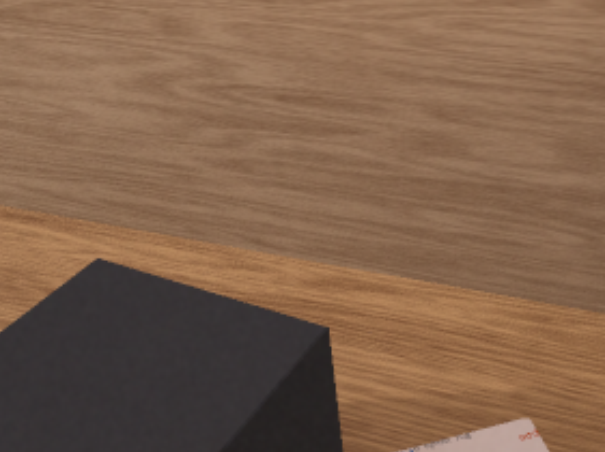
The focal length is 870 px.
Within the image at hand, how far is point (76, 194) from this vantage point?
1.04 metres

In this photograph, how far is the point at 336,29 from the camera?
0.78 m

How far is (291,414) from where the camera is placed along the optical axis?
335 millimetres

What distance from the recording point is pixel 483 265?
84.9 centimetres

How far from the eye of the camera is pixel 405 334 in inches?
19.16

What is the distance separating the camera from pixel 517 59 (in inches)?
28.24

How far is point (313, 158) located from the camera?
34.15 inches
